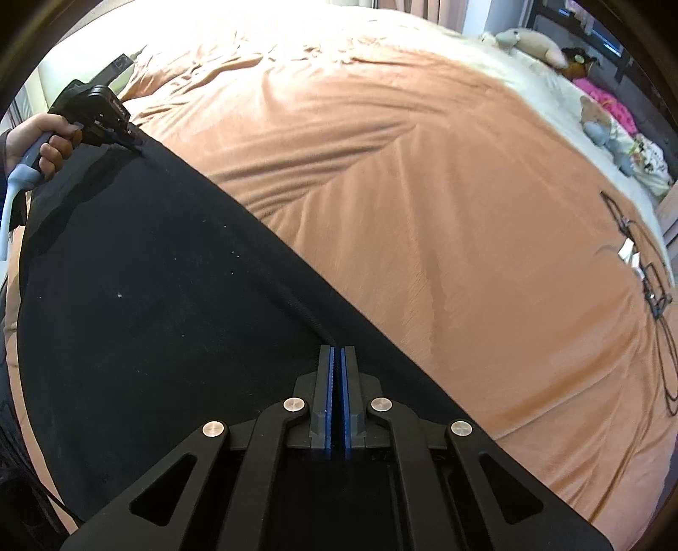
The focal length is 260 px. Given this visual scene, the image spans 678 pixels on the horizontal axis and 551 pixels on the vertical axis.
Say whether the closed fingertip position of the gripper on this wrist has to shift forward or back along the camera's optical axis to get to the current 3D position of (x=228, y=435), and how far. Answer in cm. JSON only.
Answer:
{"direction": "back", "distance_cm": 6.7}

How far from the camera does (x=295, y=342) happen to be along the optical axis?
14.9 cm

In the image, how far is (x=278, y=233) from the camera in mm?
202

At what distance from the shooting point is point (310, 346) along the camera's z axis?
0.148 meters

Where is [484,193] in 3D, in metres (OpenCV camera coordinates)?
(0.164, -0.101, 0.242)

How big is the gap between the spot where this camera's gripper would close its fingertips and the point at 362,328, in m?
0.028

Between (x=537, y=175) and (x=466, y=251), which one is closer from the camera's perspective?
(x=466, y=251)

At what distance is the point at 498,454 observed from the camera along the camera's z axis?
0.049 meters

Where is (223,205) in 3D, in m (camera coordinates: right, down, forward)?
(-0.095, -0.067, 0.199)

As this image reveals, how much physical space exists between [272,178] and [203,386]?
0.638ft

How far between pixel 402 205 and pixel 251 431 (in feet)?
0.695

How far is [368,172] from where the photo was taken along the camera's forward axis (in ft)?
0.799

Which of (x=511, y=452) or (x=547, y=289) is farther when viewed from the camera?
(x=547, y=289)

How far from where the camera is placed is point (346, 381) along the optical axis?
0.092m

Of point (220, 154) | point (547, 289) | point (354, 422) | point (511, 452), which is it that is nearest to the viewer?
point (354, 422)

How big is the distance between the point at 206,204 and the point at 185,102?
337mm

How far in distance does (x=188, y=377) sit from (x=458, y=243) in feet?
0.747

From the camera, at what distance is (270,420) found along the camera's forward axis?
69mm

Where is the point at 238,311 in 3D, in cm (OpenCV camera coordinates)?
(-6.2, 1.7, 15.7)

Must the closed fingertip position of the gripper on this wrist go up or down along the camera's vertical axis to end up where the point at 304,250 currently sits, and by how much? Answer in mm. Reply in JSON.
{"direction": "up", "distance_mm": 62}

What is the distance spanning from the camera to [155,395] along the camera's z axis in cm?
12.9

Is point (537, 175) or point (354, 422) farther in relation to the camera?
point (537, 175)

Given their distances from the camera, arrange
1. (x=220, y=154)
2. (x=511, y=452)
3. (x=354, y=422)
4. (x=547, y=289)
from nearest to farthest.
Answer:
(x=354, y=422) → (x=511, y=452) → (x=547, y=289) → (x=220, y=154)

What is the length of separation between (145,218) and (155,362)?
0.144 meters

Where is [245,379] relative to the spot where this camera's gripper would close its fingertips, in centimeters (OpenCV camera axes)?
(-5.4, 1.9, 0.9)

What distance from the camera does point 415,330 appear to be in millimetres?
168

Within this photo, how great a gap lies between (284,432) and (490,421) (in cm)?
14.7
